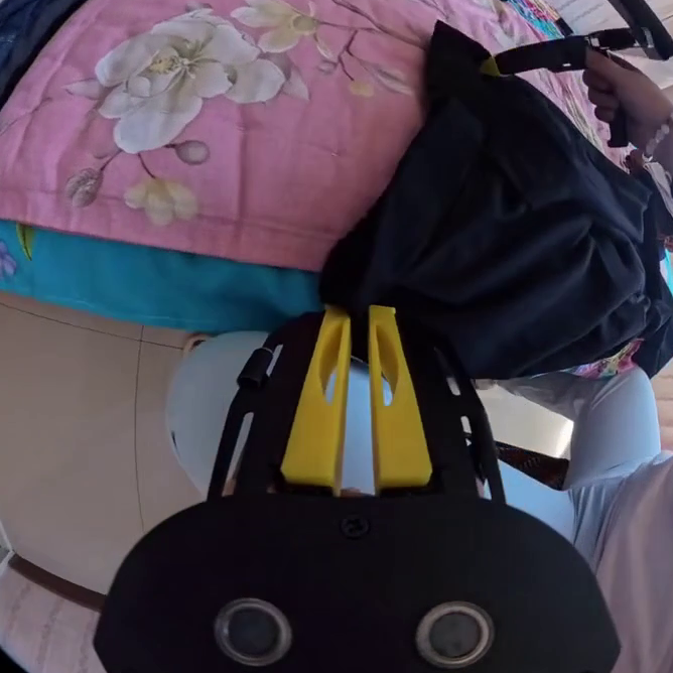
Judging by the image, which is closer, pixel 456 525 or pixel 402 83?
pixel 456 525

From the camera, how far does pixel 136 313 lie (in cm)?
19.4

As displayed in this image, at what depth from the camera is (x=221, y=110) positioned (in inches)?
5.12

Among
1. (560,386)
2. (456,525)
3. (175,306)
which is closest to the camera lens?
(456,525)

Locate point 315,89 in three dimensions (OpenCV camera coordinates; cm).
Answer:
(-1.9, -16.8, 14.8)

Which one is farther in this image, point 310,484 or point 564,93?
point 564,93

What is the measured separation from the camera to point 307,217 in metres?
0.167

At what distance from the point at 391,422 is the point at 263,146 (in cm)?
16.6

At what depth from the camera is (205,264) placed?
170 millimetres

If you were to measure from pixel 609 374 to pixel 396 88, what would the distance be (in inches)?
27.34

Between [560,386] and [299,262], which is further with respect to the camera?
[560,386]

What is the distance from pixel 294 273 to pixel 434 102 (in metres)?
0.193

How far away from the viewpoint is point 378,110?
6.58 inches

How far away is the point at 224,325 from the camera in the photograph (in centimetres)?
21.7

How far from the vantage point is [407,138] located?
0.583 feet

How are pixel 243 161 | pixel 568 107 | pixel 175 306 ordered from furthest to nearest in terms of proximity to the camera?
pixel 568 107, pixel 175 306, pixel 243 161

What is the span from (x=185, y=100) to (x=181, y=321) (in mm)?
158

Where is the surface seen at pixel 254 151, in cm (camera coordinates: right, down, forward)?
(-5.2, -10.9, 14.5)

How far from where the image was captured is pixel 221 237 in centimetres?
15.9

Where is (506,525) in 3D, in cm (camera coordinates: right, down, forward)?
(3.4, 4.1, 4.6)

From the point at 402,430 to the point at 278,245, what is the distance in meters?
0.137

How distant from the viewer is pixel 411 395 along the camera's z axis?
3.24 inches
